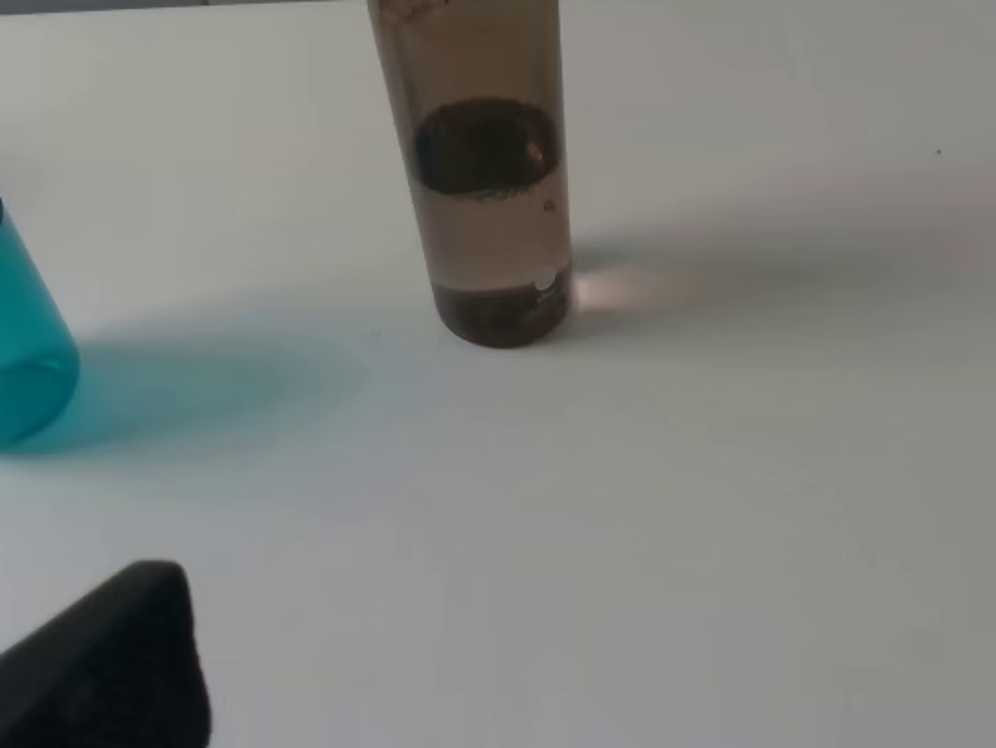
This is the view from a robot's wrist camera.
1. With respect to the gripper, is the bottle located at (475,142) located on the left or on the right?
left
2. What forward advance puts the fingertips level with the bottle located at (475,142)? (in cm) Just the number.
30
